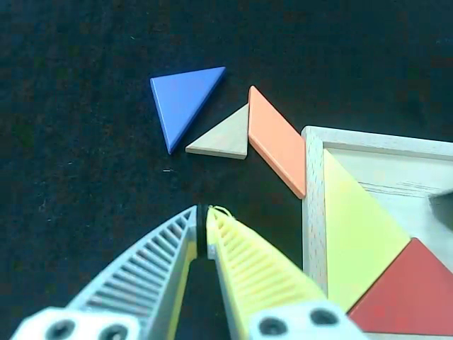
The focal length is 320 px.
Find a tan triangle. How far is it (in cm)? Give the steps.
Position in the image: (222, 141)
Edge pixels: (215, 126), (238, 158)
Size in pixels = √((238 − 215)² + (158 − 126)²) = 39 px
Actual size ≈ 2.3 cm
Depth = focal length × actual size ÷ size in pixels = 320 × 2.3 ÷ 39 = 18.9 cm
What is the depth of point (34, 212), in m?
0.165
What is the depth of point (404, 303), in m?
0.168
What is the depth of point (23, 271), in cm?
15.5
